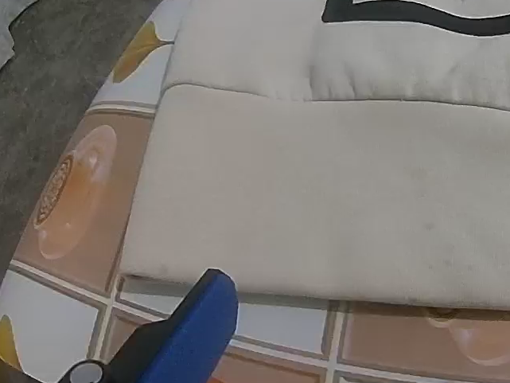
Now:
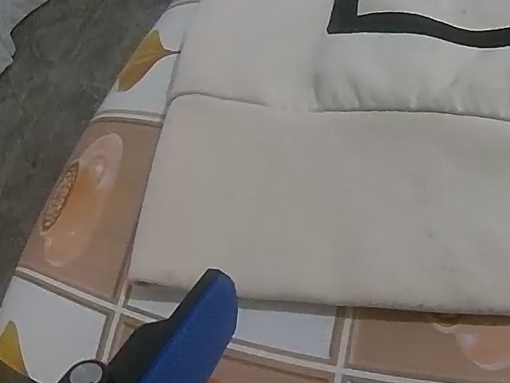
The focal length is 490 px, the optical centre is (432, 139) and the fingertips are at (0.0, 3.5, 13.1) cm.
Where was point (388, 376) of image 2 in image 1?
[383, 372]
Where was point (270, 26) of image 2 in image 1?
[266, 15]
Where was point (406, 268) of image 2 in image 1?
[403, 261]
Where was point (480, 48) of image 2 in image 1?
[479, 36]
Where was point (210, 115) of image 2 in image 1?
[204, 105]
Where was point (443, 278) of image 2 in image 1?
[441, 271]
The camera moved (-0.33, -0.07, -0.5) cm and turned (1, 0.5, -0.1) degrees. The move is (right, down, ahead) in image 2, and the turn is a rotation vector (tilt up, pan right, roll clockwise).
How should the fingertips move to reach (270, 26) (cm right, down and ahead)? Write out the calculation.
Same point in image 1: (266, 15)
Lens distortion: too large to triangulate
Estimated depth ≈ 27.9 cm
Right of the camera ≈ -9.7 cm
Down from the camera ≈ -6.8 cm
Offset = (right, down, depth) − fingertips = (-9.7, -6.8, 27.9) − (0.0, 3.5, 13.1) = (-9.7, -10.3, 14.8) cm
If I closed now, would that point be between the fingertips? no
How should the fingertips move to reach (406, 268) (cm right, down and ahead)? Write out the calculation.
Same point in image 1: (403, 261)
Lens distortion: too large to triangulate
Estimated depth ≈ 19.8 cm
Right of the camera ≈ -1.1 cm
Down from the camera ≈ 5.4 cm
Offset = (right, down, depth) − fingertips = (-1.1, 5.4, 19.8) − (0.0, 3.5, 13.1) = (-1.1, 1.9, 6.7) cm
If I closed now, would that point be between the fingertips? no
